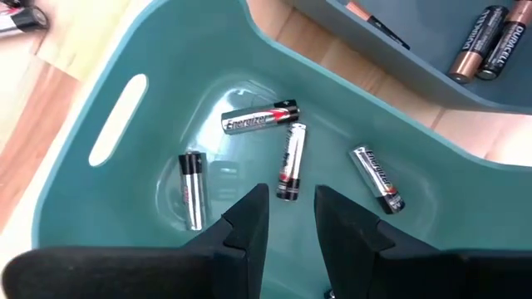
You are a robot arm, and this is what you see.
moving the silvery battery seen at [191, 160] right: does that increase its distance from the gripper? nope
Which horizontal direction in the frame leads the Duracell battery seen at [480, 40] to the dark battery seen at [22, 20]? left
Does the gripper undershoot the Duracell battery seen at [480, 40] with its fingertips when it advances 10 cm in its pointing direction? nope
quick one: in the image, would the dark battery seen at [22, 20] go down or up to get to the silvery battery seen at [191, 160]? down
